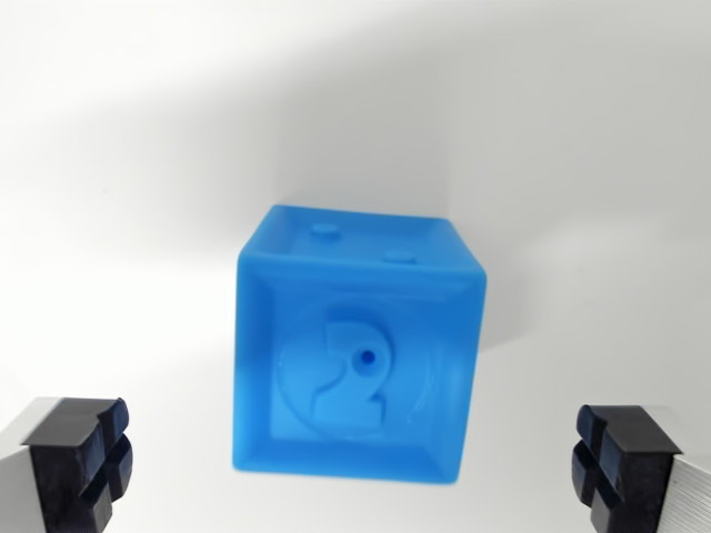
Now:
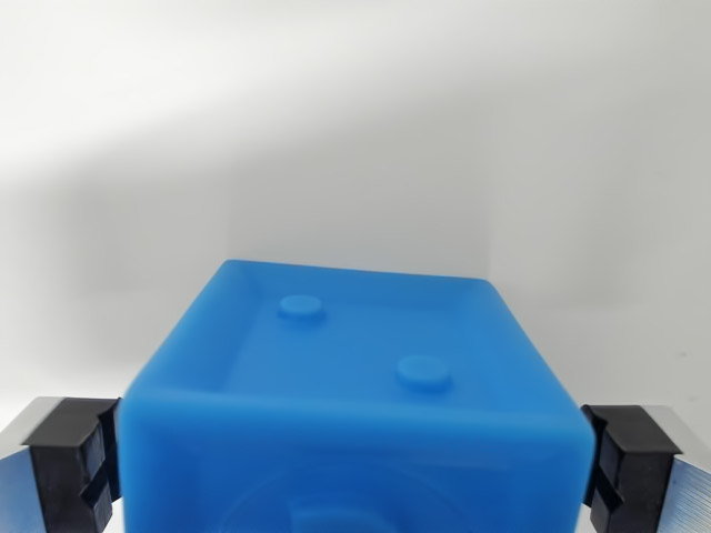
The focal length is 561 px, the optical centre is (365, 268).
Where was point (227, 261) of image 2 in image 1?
[274, 205]
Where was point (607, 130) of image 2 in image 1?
[522, 118]
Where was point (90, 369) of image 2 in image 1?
[180, 280]
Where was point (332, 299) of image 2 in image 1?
[345, 225]
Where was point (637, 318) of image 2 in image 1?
[547, 244]
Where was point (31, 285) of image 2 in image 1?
[144, 222]
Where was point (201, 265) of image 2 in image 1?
[257, 209]
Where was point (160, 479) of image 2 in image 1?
[255, 303]
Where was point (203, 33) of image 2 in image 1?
[263, 56]
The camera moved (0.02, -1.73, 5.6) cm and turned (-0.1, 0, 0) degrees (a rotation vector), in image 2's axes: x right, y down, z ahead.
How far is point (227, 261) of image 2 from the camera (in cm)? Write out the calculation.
Same point in image 1: (274, 205)
Lens distortion: small
With the camera's turn undone = (274, 205) rotated by (0.1, 0, 0) degrees = (274, 204)
Disparity in y = 204 − 261 = -57 px
Pixels from centre = 204 − 268 = -64 px
Depth = (focal length × move down − pixels from centre × move ahead) / disparity = (561 × (-1.73) − (-64) × 5.6) / (-57) = (-970.53 − (-358.4)) / (-57) = -612.13 / (-57) = 10.7 cm
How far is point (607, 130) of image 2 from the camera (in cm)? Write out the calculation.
Same point in image 1: (522, 118)
Lens distortion: small
With the camera's turn undone = (522, 118) rotated by (0.1, 0, 0) degrees = (522, 117)
Disparity in x = 522 − 607 = -85 px
Pixels from centre = 522 − 365 = 157 px
Depth = (focal length × move right − pixels from centre × move ahead) / disparity = (561 × 0.02 − 157 × 5.6) / (-85) = (11.22 − 879.2) / (-85) = -867.98 / (-85) = 10.2 cm
